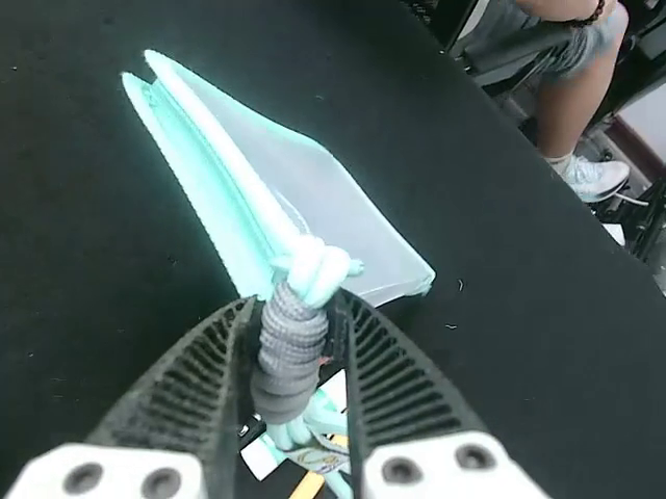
The distance between the lens and point column 450, row 461 is 7.7 centimeters.
Comparing how far point column 575, row 403 and point column 24, row 322 are from the camera, the nearer is point column 24, row 322.
The distance between the lens and point column 95, row 388 is 26.9 centimeters.
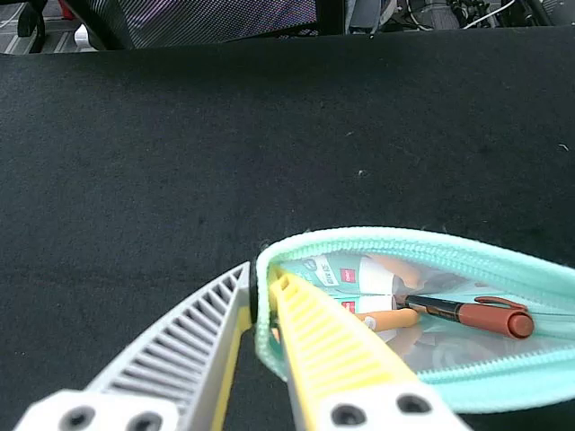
The distance between the lens and point column 531, row 227 is 28.4 centimeters.
Comparing how far point column 160, row 150 and point column 22, row 25 are from the camera, the nearer is point column 160, row 150.
The distance between the lens and point column 204, row 52 is 35.7 centimeters.
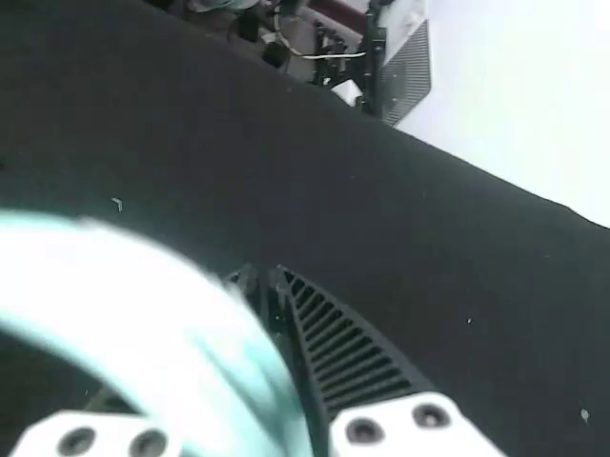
The distance between the lens and the white wall at pixel column 534, row 86 is 65.0 centimeters.
Comparing how far point column 79, row 373 and point column 41, row 40 are from the camera, the nearer is point column 79, row 373.
The distance between the lens and point column 114, row 14 is 31.2 centimeters.
